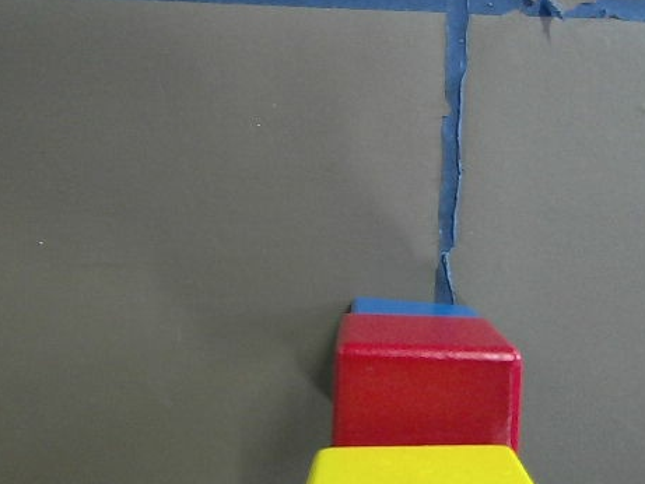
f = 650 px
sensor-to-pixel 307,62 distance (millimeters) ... 270
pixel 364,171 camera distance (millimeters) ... 272
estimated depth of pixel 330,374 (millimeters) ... 279
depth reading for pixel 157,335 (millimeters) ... 281
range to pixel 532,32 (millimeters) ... 265
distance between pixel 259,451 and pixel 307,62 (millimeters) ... 165
